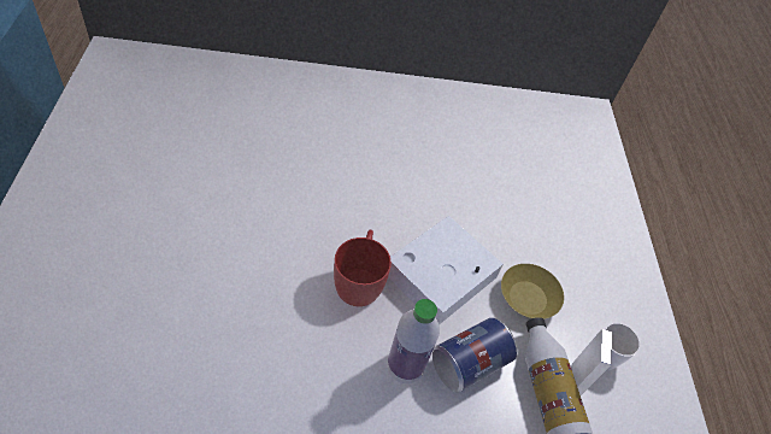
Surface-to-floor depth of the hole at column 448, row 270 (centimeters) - 0.3 cm
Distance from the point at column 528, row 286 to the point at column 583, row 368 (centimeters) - 17.8 cm
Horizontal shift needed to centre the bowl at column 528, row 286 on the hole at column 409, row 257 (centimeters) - 21.3 cm
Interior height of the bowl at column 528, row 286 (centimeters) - 2.3 cm
